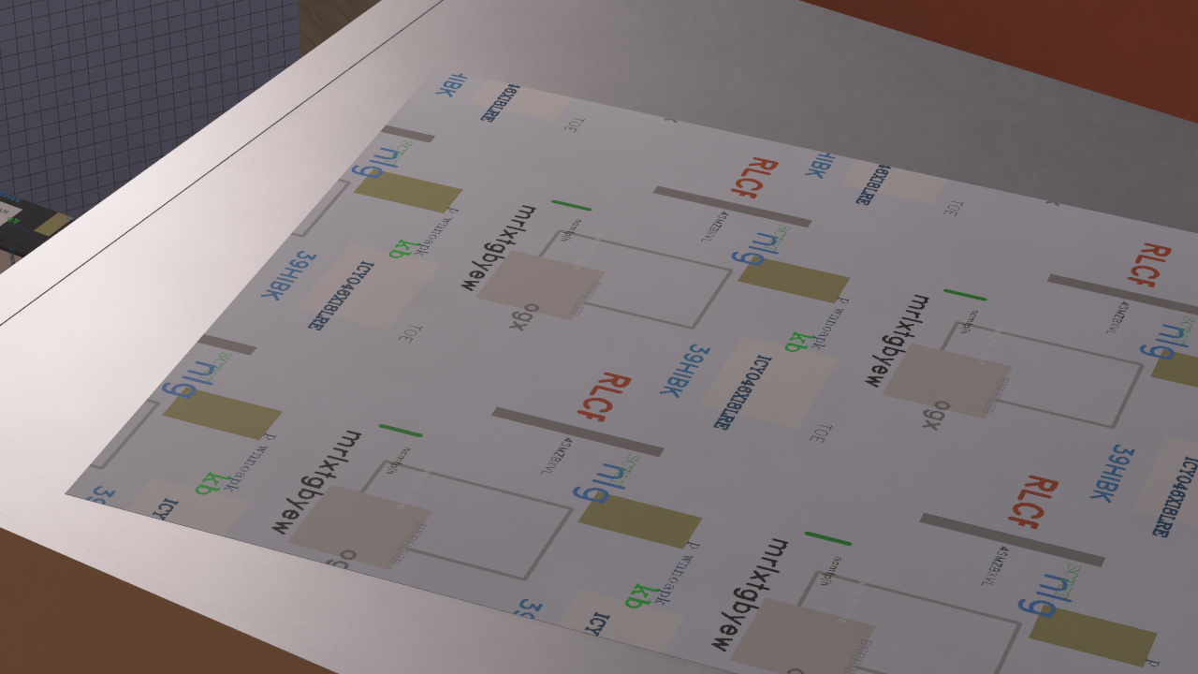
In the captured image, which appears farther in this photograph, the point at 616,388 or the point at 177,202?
the point at 177,202

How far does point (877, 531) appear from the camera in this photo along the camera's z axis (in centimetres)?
79.2

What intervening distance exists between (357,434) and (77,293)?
9.4 centimetres

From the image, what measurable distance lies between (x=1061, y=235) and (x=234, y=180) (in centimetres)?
21.7

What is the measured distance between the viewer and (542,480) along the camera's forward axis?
31.75 inches

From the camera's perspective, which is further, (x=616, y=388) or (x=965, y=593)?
(x=616, y=388)

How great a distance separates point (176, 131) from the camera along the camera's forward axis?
6.636ft

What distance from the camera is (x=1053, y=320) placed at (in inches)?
33.96

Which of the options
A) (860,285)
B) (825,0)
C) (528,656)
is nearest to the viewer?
(528,656)

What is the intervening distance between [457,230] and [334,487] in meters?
0.112

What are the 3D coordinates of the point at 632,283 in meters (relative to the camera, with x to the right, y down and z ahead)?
(0.008, -0.014, 0.874)

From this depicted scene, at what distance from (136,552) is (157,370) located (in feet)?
0.233

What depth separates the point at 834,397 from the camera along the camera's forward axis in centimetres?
83.5

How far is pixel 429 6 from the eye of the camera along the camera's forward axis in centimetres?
98.9

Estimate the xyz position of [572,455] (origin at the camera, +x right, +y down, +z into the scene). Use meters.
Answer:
(-0.006, 0.028, 0.815)

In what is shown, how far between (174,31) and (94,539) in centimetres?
122.6

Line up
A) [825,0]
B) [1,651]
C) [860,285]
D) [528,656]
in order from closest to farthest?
[528,656]
[1,651]
[860,285]
[825,0]

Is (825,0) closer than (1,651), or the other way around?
(1,651)

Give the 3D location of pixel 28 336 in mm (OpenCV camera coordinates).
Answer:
(-141, 0, 853)

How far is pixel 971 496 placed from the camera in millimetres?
803

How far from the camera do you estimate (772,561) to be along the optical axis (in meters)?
0.783

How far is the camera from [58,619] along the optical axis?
0.796 meters

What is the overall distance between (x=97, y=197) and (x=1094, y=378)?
125.2 cm
